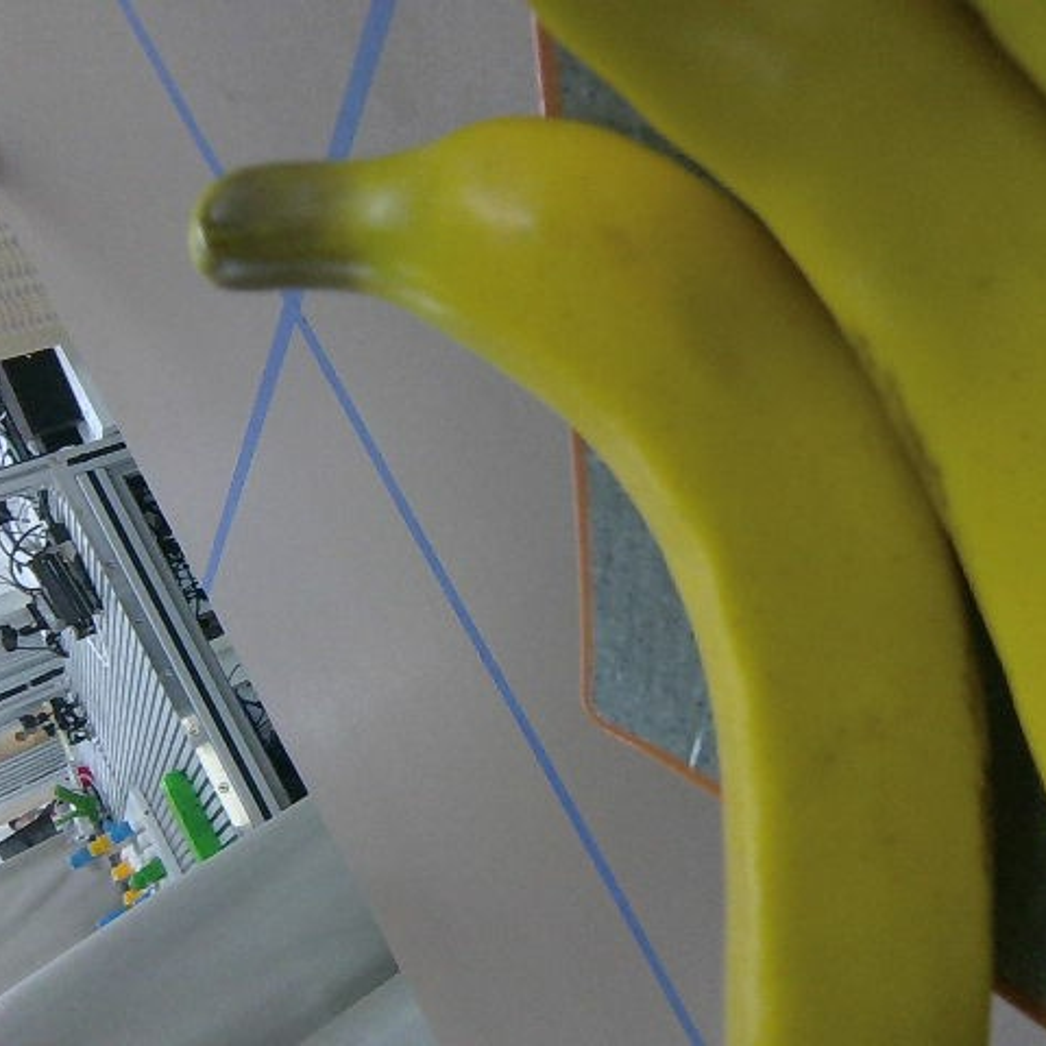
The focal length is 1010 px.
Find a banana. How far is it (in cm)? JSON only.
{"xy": [611, 282], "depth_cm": 11.1}
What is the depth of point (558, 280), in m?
0.112
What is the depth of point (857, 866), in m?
0.106
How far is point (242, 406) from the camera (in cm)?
52.0
